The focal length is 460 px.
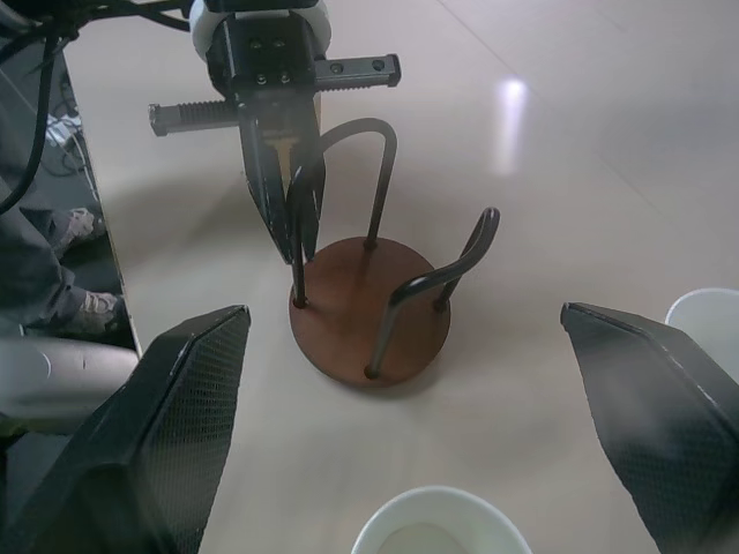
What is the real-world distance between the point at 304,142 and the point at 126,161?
0.24 metres

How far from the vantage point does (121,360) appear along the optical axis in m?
0.45

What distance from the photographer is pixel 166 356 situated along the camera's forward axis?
0.07 meters

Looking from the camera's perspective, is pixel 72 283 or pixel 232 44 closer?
pixel 232 44

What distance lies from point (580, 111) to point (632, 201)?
0.11m

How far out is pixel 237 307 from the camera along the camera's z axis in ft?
0.32

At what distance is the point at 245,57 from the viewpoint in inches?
7.65

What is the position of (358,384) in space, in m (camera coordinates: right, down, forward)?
(-0.003, 0.066, 0.277)

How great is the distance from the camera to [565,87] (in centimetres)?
43.5

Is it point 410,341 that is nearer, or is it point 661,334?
point 661,334

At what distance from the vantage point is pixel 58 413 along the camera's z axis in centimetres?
39.5

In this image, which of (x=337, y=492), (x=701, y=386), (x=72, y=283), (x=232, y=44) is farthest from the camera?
(x=72, y=283)

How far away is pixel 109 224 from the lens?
34.6cm

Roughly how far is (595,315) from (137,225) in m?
0.34

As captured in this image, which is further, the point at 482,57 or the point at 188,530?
the point at 482,57

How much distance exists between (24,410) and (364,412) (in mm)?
303

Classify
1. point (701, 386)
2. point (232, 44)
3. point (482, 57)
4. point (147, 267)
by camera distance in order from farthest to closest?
point (482, 57)
point (147, 267)
point (232, 44)
point (701, 386)

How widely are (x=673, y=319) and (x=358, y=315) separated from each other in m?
0.17

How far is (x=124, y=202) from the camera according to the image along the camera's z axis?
356 millimetres

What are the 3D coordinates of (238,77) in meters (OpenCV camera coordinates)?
(-0.053, -0.084, 0.192)

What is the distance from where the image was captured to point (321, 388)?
28.3 centimetres

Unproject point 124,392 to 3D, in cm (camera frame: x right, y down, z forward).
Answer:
(-3.4, 1.7, 6.5)

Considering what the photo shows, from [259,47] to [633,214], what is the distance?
30.8 centimetres
